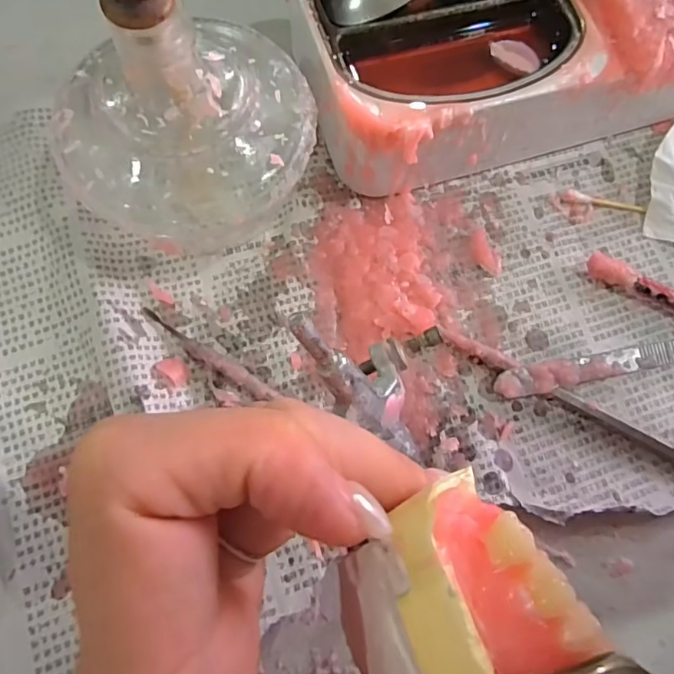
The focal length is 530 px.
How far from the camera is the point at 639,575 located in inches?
8.16

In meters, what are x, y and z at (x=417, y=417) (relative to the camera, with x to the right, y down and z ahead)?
(0.034, 0.031, 0.217)

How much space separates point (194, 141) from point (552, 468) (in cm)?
18.3

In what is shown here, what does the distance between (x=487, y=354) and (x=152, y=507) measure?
0.549 ft

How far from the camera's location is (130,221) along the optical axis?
0.610 ft

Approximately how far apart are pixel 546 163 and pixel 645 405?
122 millimetres

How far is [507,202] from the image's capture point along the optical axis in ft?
0.803

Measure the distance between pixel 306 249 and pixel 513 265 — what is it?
9.4 cm

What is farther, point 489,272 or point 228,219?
point 489,272

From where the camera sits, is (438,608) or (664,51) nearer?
(438,608)

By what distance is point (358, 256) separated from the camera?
0.232 metres

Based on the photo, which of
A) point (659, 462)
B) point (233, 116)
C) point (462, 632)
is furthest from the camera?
point (659, 462)

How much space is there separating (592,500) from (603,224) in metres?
0.126

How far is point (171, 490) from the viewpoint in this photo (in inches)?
3.18

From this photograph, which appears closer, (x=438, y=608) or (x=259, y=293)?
(x=438, y=608)

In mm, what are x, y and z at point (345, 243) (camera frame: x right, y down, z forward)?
(5, -43, 234)

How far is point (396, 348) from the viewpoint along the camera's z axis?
0.166 meters

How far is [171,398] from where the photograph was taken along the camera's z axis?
0.707ft

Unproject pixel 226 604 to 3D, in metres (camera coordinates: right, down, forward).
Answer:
(-0.018, 0.043, 0.094)

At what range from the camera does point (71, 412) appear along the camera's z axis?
0.218 metres

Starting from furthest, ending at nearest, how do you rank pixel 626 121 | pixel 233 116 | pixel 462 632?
pixel 626 121 > pixel 233 116 > pixel 462 632

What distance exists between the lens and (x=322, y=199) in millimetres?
241

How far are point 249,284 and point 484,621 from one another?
0.165 m
